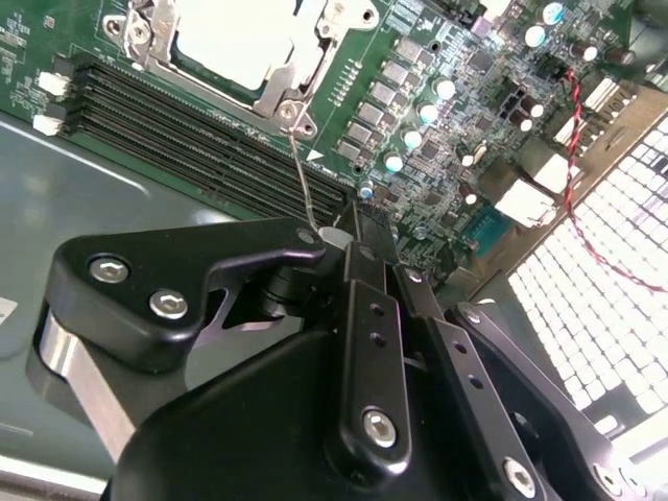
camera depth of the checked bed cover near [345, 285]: Not visible
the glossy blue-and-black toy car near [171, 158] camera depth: No glossy blue-and-black toy car in view
cpu cover visible: 1
